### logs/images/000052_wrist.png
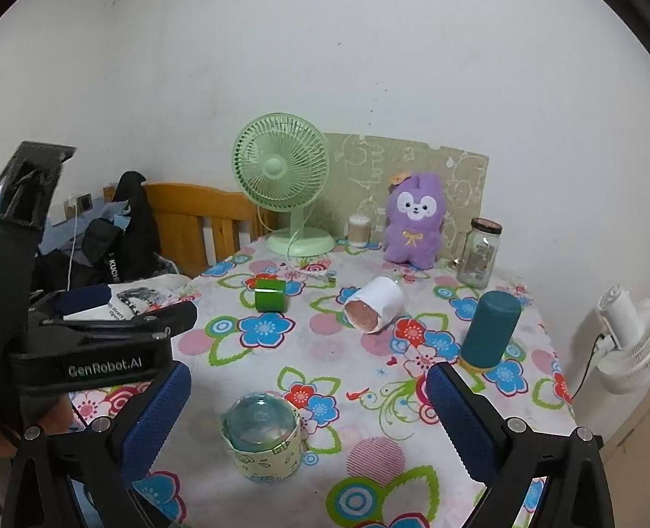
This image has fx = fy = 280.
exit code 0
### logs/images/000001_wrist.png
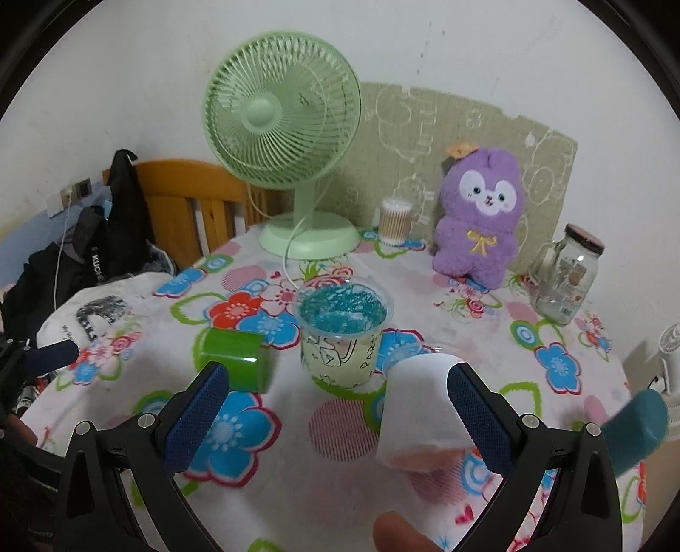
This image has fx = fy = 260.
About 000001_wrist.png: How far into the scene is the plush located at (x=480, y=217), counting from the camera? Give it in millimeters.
322 millimetres
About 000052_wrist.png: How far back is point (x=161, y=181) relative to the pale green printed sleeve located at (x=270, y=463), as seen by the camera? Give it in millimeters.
767 millimetres
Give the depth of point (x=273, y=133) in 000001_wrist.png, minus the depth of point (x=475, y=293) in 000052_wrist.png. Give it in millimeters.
-289 millimetres
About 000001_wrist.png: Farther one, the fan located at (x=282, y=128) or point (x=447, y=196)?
point (x=447, y=196)
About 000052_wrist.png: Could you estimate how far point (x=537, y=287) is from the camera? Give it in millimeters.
628 millimetres
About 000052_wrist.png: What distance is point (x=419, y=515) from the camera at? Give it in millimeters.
168 millimetres
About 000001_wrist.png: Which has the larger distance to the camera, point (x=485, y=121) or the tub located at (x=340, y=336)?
point (x=485, y=121)
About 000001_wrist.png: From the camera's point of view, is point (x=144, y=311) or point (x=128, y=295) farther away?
point (x=128, y=295)
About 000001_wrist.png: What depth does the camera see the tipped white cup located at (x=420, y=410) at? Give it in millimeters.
143 millimetres
